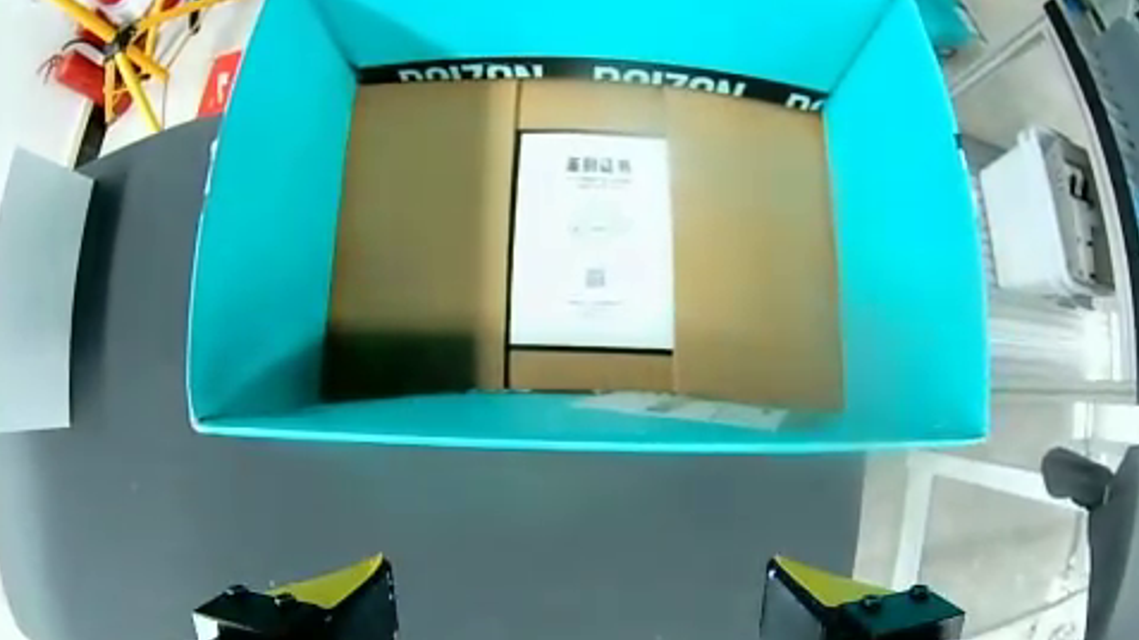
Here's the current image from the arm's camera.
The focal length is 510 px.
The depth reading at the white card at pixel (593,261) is 35 centimetres.
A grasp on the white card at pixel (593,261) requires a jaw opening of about 11 centimetres.
